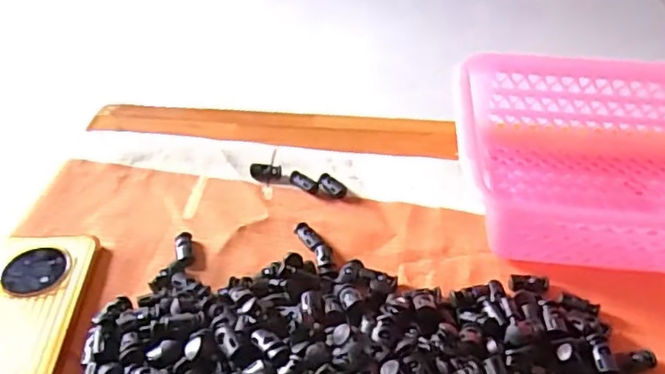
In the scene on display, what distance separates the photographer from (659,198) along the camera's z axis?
20.17 inches

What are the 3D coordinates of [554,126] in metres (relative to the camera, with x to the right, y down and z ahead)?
(0.206, -0.056, 0.564)

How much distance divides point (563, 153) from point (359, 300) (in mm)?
269

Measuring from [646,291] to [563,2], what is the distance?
5.738 ft

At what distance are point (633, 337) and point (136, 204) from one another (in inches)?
15.15

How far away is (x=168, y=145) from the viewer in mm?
558

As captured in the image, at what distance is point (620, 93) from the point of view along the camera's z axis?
0.545m

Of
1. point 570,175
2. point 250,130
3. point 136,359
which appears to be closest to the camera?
point 136,359

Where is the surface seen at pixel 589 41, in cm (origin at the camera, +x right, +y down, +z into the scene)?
(83.0, -47.0, 196.1)

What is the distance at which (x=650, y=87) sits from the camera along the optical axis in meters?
0.536

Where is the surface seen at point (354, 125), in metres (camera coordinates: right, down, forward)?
(0.021, -0.060, 0.595)

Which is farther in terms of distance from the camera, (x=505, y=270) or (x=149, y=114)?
(x=149, y=114)

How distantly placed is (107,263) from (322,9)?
79.77 inches

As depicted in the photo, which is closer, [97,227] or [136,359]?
[136,359]

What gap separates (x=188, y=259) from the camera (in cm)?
44.8

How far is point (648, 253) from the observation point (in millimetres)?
420

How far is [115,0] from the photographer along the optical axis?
2.504 metres

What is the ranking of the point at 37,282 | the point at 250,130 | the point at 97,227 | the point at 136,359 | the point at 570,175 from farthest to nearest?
the point at 250,130, the point at 570,175, the point at 97,227, the point at 37,282, the point at 136,359

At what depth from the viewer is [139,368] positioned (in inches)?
13.76

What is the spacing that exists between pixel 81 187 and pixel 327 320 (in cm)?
26.2

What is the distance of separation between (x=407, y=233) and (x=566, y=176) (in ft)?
0.531

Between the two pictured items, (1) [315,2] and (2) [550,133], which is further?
(1) [315,2]

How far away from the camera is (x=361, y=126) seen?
0.595 meters
